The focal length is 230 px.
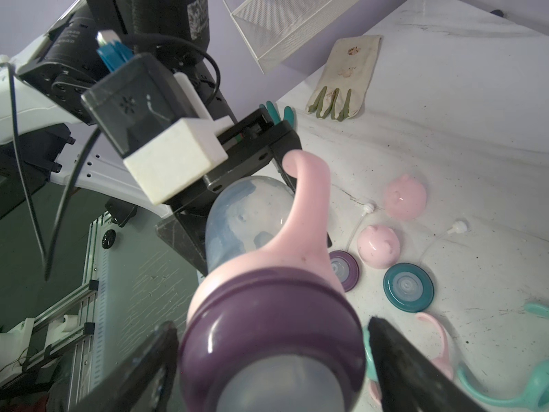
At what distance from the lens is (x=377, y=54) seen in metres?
0.577

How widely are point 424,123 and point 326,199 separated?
476mm

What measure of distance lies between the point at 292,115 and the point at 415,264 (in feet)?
1.419

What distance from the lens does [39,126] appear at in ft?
0.814

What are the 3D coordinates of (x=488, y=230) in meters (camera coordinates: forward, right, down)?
(0.359, 0.326, 0.034)

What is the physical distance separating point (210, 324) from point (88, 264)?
0.976 meters

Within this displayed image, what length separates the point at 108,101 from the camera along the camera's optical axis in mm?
77

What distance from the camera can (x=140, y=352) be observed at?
76mm

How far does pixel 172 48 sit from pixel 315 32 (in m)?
0.450

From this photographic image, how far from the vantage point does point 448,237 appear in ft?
1.237

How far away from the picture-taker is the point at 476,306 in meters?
0.333

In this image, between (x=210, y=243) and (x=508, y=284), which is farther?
(x=508, y=284)

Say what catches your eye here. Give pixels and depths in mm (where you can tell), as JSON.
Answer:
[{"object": "cream glove", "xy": [347, 78], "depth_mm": 582}, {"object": "purple collar", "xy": [272, 321]}, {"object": "teal collar", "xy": [408, 286], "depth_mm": 351}, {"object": "pink two-handled ring", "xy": [304, 221]}]

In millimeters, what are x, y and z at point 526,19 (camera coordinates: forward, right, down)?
(465, 507, -349)

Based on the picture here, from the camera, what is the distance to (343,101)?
56.2 centimetres

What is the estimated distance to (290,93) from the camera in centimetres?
66.9

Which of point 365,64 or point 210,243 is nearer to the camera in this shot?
point 210,243

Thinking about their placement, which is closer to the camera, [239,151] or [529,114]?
[239,151]
